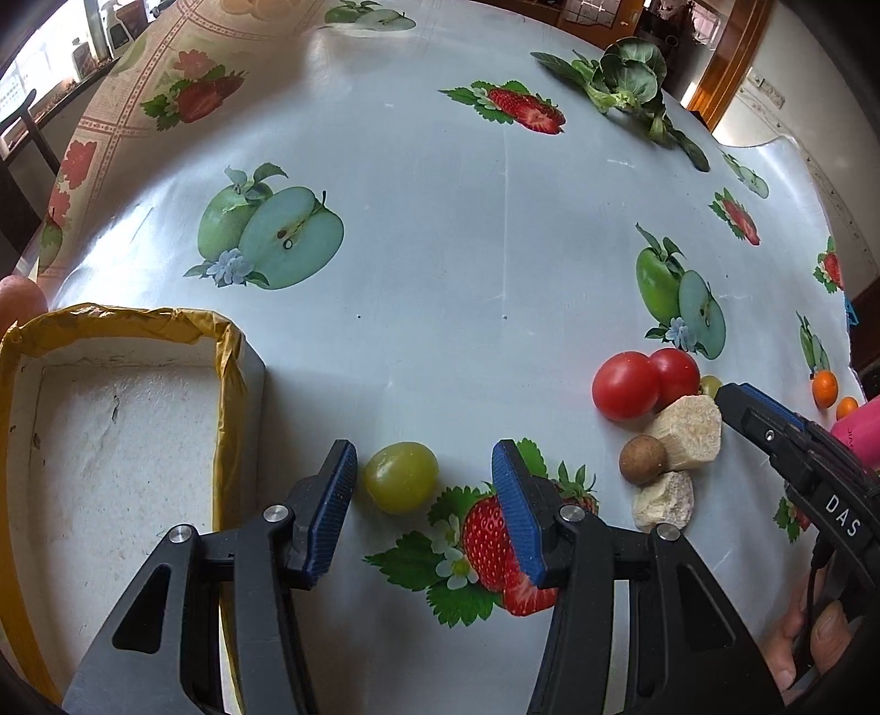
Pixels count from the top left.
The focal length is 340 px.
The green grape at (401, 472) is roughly 26 millimeters across.
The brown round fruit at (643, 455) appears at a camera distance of 116 millimeters.
